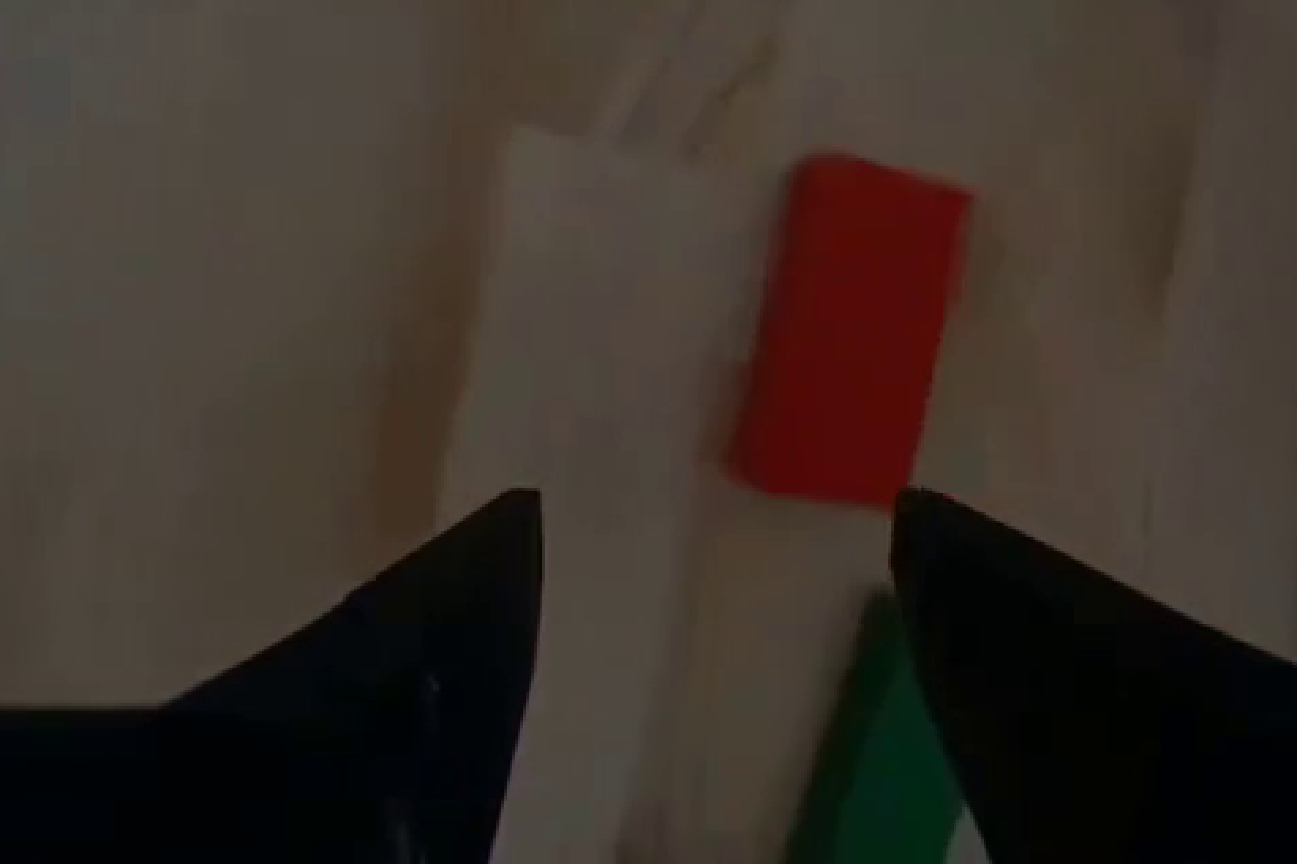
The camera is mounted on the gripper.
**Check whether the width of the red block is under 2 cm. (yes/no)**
no

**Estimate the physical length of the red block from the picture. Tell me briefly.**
That's around 5.9 cm.

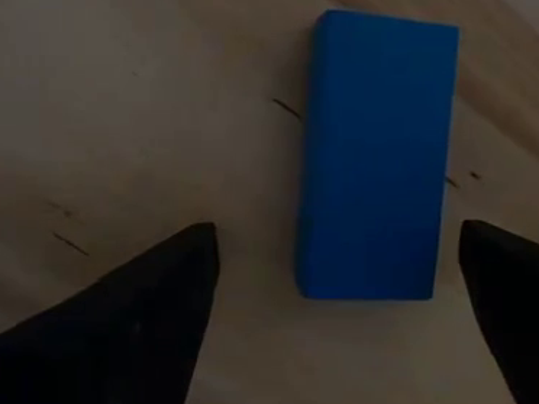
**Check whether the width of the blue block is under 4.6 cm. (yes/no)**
yes

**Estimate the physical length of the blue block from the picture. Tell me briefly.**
That's around 5.6 cm.

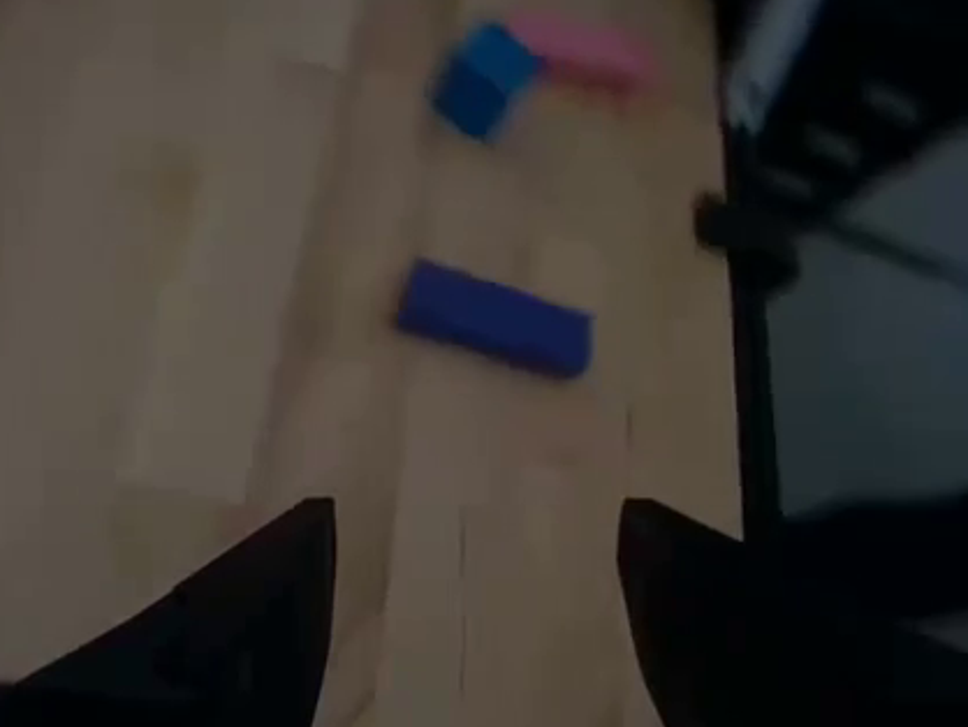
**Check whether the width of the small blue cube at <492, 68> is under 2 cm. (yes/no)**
no

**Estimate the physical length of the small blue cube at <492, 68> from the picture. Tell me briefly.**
That's around 4.3 cm.

